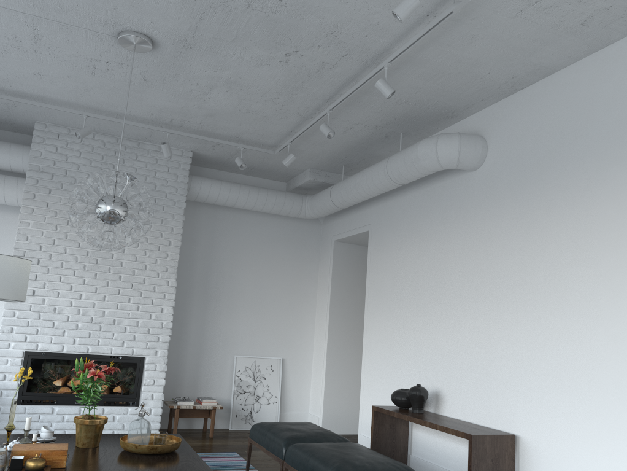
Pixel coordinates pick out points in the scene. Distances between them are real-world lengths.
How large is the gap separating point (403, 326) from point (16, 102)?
4.38 m

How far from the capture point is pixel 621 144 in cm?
341

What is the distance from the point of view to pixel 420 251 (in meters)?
5.29

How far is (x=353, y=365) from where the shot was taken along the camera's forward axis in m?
7.05

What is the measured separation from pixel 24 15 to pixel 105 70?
809 mm

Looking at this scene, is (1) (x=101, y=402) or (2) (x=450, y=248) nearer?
(2) (x=450, y=248)

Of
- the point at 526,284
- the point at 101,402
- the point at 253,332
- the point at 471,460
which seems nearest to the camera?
the point at 471,460

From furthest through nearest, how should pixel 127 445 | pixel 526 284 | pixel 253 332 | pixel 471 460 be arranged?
pixel 253 332, pixel 526 284, pixel 471 460, pixel 127 445

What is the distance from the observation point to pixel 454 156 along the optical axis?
456 centimetres

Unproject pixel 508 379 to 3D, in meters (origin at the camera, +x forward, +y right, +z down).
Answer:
(4.02, 1.44, 1.06)

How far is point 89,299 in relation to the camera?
573cm

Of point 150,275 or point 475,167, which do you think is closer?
point 475,167

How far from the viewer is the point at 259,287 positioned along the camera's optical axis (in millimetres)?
7101

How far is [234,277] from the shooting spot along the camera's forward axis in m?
6.98

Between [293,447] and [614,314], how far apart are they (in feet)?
7.37

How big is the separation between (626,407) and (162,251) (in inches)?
183

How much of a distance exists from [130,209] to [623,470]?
137 inches

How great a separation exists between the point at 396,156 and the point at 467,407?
2.30 meters

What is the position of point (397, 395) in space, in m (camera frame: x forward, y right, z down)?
(4.79, 0.74, 1.41)

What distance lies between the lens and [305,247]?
7.44 meters

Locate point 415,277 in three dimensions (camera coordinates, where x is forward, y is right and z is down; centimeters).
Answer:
(532, 99, 41)

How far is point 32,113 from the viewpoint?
5.56m

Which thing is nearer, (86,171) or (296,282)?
(86,171)
